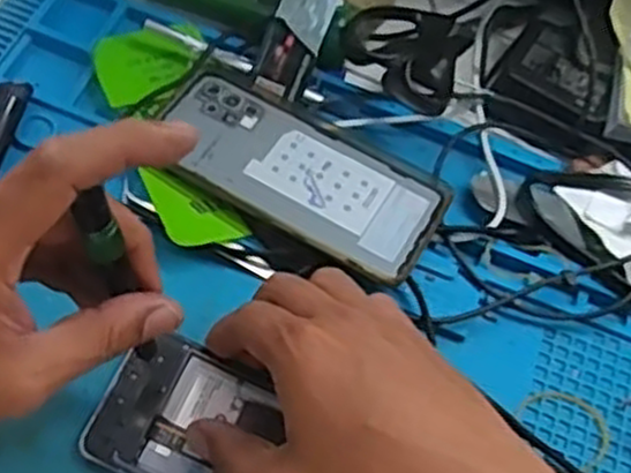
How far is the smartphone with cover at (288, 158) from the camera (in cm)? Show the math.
Opposite edges: (165, 106), (424, 249)
Actual size: about 16.0 cm
Size in pixels = sqrt((424 - 165)^2 + (249 - 106)^2) = 296 px
Focal length: about 860 px
Distance from the camera = focal length * actual size / size in pixels = 860 * 16.0 / 296 = 46.5 cm
